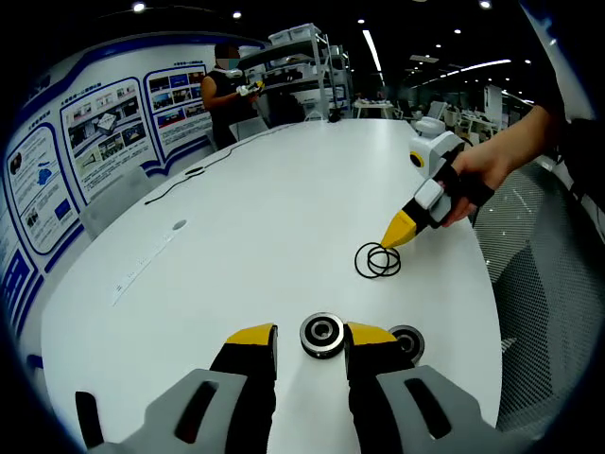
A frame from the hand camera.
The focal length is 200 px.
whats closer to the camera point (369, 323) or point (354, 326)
point (354, 326)

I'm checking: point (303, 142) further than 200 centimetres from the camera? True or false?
false

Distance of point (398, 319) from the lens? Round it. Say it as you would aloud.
eighteen centimetres

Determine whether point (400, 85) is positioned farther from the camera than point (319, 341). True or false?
true

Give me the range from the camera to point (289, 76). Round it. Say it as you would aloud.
one hundred eighty centimetres

